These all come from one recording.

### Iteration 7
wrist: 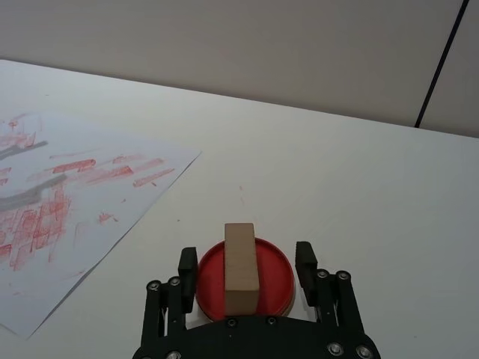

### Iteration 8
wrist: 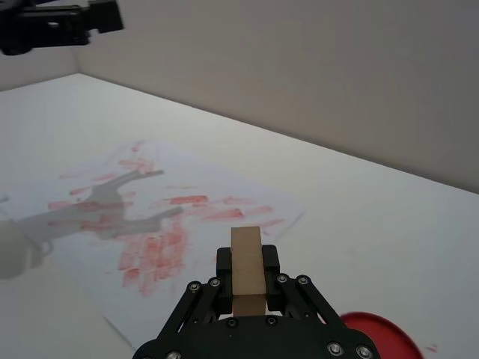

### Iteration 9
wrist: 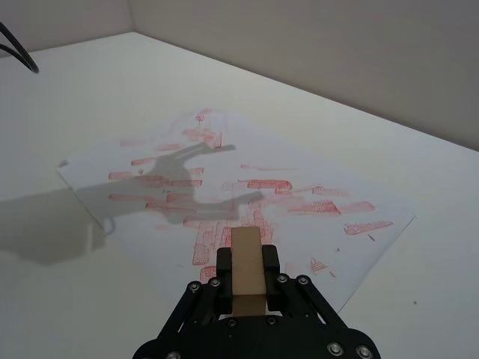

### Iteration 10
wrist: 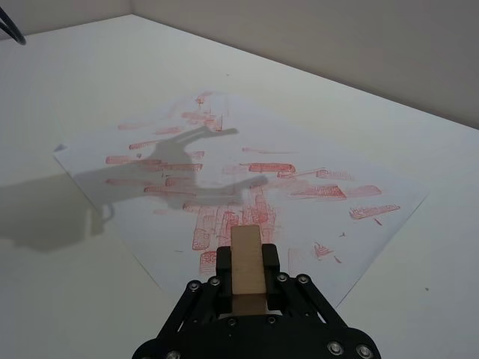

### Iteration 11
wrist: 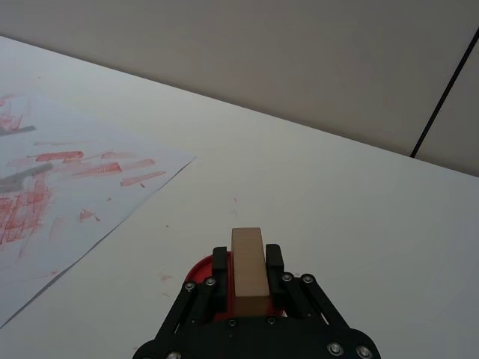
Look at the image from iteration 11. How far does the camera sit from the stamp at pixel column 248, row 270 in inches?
approximately 5.9 inches
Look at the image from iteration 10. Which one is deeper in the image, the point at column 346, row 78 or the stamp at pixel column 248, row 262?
the point at column 346, row 78
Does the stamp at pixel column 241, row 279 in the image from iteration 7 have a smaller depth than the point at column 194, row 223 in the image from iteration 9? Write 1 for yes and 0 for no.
1
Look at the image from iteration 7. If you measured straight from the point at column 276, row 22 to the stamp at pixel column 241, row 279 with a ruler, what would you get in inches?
approximately 11.2 inches
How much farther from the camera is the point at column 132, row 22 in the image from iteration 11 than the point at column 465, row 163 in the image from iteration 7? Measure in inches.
4.7 inches
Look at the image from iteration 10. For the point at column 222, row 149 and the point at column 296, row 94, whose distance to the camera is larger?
the point at column 296, row 94
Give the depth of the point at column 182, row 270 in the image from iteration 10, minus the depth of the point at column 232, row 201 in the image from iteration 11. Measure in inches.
-2.6 inches
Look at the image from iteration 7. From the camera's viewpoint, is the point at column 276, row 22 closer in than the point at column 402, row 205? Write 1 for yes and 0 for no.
0
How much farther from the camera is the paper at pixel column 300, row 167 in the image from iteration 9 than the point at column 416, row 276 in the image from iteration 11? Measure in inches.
3.2 inches
